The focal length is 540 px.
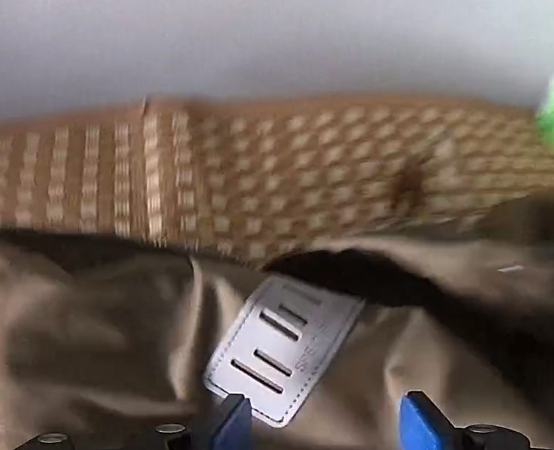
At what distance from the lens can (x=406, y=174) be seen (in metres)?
0.321

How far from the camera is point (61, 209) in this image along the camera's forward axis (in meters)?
0.283

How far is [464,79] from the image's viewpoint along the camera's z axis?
35.2 centimetres

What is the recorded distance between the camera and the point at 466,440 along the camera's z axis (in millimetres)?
87
